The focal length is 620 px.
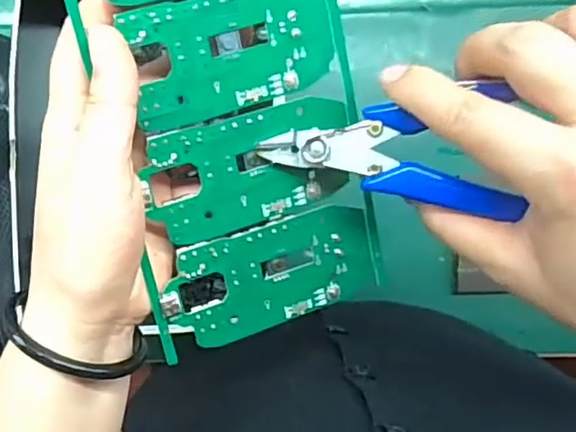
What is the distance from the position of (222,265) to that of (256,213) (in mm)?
27

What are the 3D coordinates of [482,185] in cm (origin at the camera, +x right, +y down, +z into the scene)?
(6.7, -1.1, 24.2)

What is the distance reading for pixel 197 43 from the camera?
24.2 centimetres

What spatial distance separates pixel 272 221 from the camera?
0.269 m

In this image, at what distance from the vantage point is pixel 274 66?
0.258 meters

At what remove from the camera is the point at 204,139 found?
0.250 meters

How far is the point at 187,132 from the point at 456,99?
0.323 ft

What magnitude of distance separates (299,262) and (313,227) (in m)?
0.017

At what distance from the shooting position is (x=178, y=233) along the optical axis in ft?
0.826

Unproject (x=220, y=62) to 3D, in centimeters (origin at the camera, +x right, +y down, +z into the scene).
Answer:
(-2.9, -6.2, 24.8)

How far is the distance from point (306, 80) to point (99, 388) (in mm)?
156

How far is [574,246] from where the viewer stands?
21.4 cm

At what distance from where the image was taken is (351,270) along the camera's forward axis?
0.957ft

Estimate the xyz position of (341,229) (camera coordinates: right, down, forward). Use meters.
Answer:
(0.021, 0.006, 0.285)

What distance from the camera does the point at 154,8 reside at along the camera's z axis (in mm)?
232

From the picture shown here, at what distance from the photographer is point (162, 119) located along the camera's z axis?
0.789 feet
